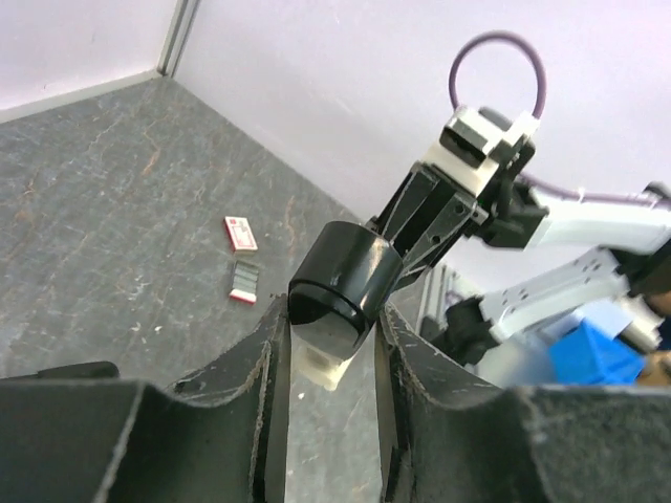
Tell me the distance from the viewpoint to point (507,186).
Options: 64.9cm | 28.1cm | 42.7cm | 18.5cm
42.7cm

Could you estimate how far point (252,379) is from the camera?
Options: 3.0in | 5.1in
3.0in

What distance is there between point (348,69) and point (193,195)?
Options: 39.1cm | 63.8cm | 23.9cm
39.1cm

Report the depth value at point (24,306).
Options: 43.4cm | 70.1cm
43.4cm

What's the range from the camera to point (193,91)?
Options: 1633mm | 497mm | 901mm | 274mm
901mm

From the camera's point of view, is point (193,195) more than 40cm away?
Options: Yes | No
Yes

